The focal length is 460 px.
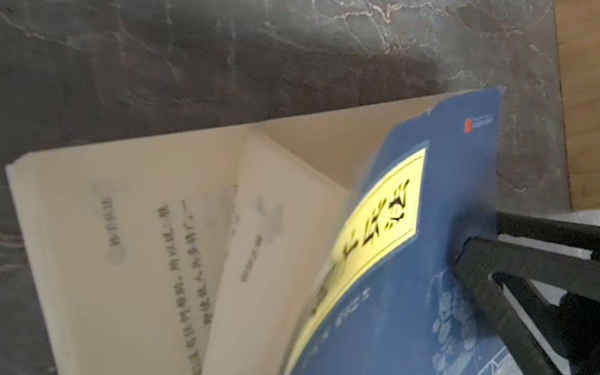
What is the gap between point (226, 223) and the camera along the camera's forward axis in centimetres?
14.5

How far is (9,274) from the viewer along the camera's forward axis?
0.115m

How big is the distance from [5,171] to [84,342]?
4.2 centimetres

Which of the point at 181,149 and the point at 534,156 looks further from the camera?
the point at 534,156

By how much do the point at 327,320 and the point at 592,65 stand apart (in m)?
0.309

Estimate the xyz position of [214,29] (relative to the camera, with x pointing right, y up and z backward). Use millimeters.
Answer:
(-27, 48, -156)

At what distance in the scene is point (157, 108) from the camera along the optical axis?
5.55 inches

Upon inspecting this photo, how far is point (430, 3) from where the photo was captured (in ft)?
0.784

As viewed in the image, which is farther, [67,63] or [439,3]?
[439,3]

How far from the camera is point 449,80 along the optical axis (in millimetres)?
241

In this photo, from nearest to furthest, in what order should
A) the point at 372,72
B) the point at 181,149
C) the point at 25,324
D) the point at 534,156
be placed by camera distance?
the point at 25,324 → the point at 181,149 → the point at 372,72 → the point at 534,156

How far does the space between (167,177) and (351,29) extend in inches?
4.09

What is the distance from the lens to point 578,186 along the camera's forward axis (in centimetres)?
32.4

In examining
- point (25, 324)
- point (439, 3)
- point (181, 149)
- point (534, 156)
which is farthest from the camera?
point (534, 156)

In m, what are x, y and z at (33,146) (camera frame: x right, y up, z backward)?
(-0.063, 0.009, -0.121)

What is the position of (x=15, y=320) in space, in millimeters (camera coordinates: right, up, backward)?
(-63, -28, -114)

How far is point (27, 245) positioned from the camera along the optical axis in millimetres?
117

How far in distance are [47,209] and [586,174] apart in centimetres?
33.8

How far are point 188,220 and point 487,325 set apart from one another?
139 mm

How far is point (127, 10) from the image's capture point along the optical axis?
5.48 inches

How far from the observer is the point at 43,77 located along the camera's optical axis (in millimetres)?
124

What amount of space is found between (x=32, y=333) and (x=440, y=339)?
134 mm
